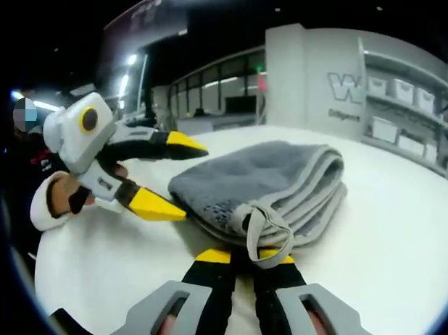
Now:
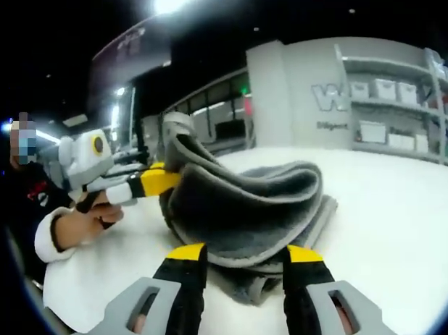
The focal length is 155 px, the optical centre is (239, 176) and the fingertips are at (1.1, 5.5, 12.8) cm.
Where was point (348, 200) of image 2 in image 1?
[356, 189]
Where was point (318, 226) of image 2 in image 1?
[331, 208]
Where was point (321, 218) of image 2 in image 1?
[334, 200]
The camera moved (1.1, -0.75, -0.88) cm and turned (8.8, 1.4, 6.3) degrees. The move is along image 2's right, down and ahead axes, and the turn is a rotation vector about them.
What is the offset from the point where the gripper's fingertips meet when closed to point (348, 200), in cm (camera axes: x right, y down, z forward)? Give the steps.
Same point in image 1: (356, 189)
Lens distortion: too large to triangulate
Depth by eye: about 23.4 cm
Right of the camera: about 20.2 cm
Down from the camera: about 4.3 cm
Offset = (right, down, depth) - fingertips = (20.2, 4.3, 23.4) - (1.1, 5.5, 12.8) = (19.1, -1.2, 10.6) cm
Would closing now pinch that exact spot? no
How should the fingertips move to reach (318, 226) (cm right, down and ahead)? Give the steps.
Same point in image 1: (331, 208)
Lens distortion: too large to triangulate
Depth by eye: about 15.0 cm
Right of the camera: about 8.7 cm
Down from the camera: about 5.5 cm
Offset = (right, down, depth) - fingertips = (8.7, 5.5, 15.0) - (1.1, 5.5, 12.8) = (7.6, 0.0, 2.2) cm
Would closing now pinch that exact spot? no
